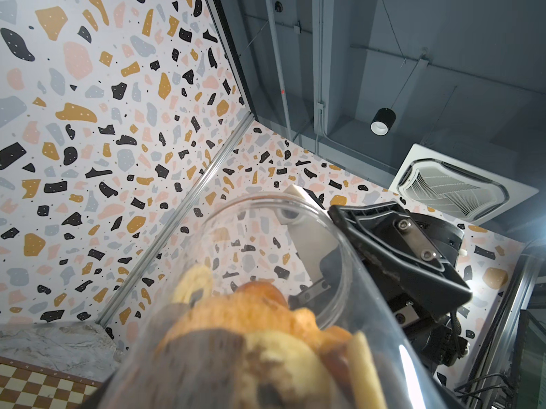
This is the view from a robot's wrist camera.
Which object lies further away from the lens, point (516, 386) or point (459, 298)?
That's point (516, 386).
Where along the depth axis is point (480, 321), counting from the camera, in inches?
That's 24.4 inches.
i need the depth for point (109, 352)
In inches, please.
That's 26.0 inches.
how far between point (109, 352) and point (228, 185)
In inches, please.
It's about 24.5 inches.
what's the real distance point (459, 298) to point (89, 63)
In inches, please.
Estimated: 27.7 inches.
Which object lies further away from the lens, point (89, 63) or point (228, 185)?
Point (228, 185) is further.
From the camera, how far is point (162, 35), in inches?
Roughly 23.6 inches from the viewpoint.
